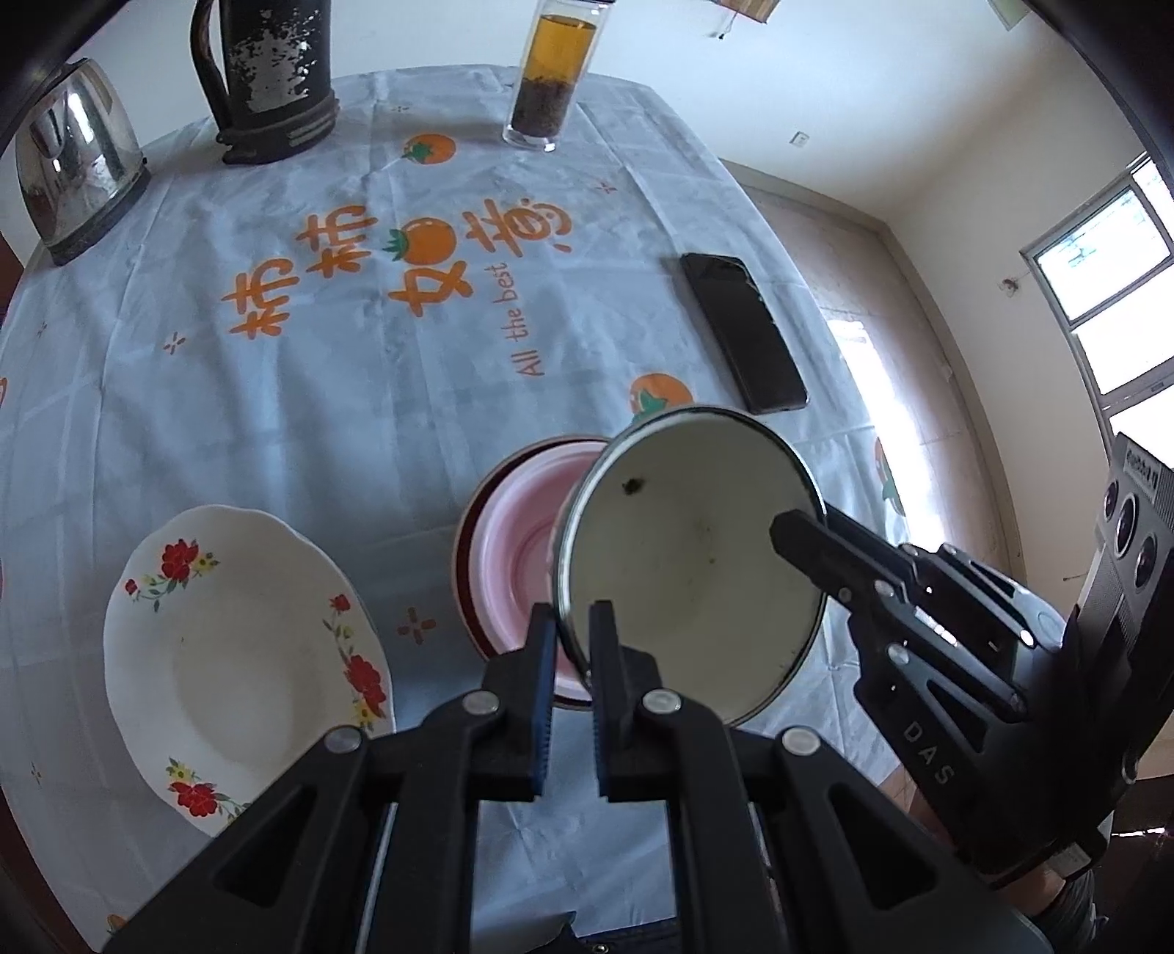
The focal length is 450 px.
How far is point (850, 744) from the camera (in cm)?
28.2
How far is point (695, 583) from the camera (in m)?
0.169
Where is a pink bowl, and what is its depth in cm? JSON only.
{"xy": [515, 525], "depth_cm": 21.3}
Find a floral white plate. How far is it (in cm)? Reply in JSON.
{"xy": [242, 643], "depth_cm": 18.1}
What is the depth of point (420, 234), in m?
0.289
